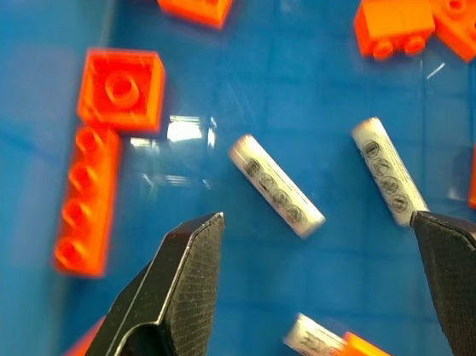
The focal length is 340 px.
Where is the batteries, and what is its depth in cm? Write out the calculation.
Location: (278, 197)
Edges: (236, 142), (315, 230)
Size in the image = sqrt((315 - 236)^2 + (230 - 142)^2) = 118 px
Real size ≈ 5.1 cm
Distance from the camera = focal length * real size / size in the image = 340 * 5.1 / 118 = 14.7 cm
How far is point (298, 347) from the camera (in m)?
0.135
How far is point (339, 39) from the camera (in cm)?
17.1
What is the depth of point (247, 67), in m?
0.167
